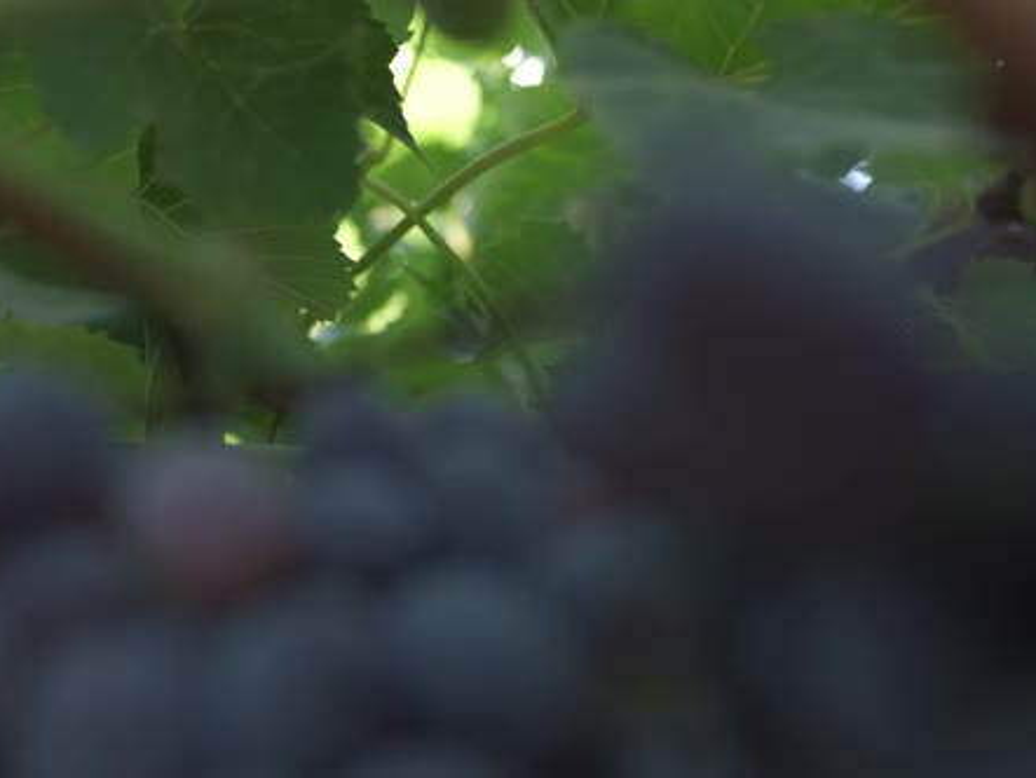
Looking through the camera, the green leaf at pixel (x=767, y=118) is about 38.7 cm away.
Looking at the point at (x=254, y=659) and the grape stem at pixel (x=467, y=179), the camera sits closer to the point at (x=254, y=659).
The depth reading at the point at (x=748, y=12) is 57.7 cm.
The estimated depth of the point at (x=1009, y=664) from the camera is 28.0 cm.
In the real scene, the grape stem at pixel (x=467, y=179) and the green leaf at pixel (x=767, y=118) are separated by 26.7 cm, point to point.
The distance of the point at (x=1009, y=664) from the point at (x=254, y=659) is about 9.7 cm.
